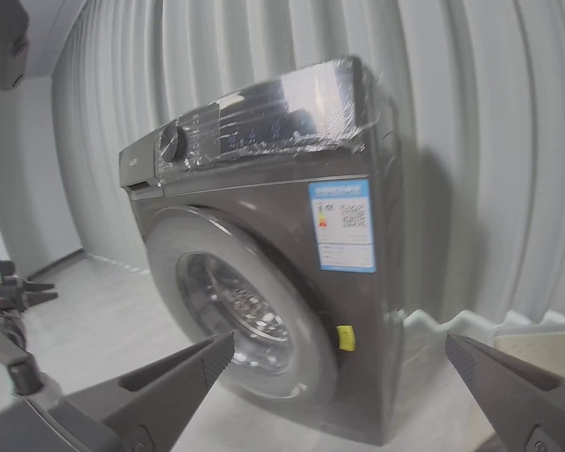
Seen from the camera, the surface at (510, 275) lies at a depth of 0.531 m.
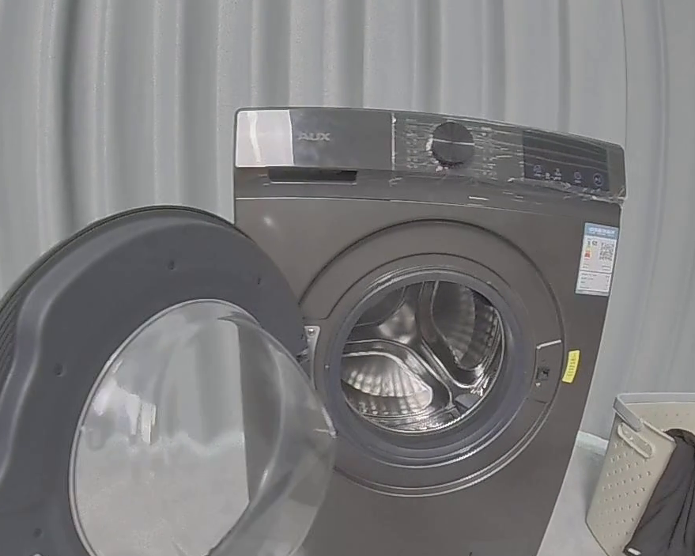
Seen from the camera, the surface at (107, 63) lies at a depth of 0.962 m.
